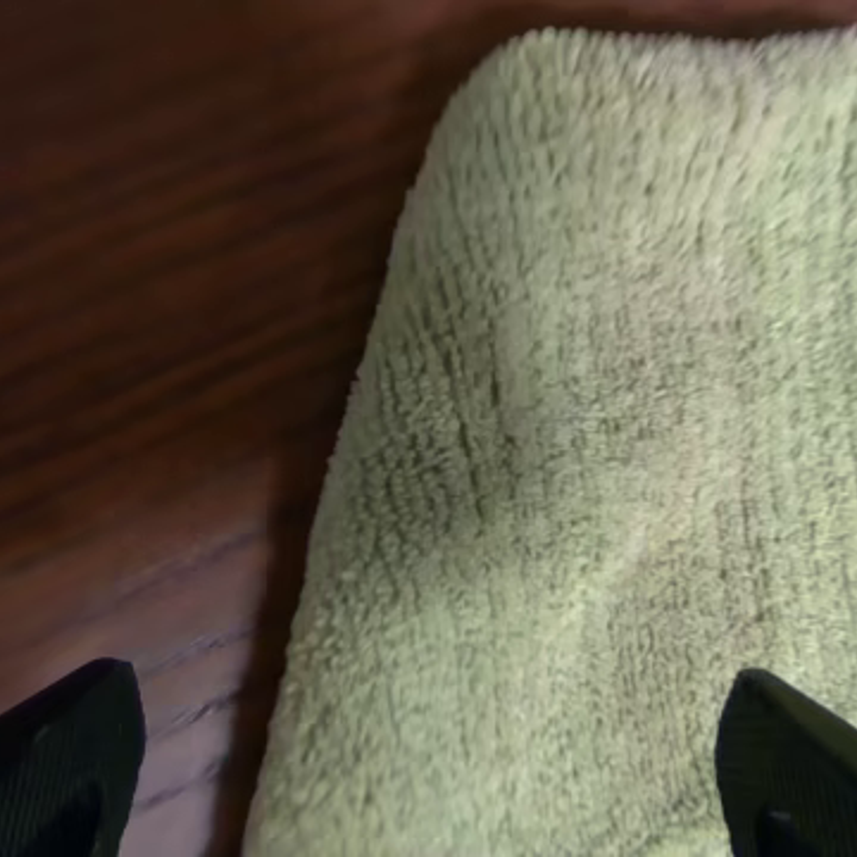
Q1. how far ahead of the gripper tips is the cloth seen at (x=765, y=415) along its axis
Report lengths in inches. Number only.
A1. 2.7

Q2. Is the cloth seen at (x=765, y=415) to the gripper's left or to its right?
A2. right

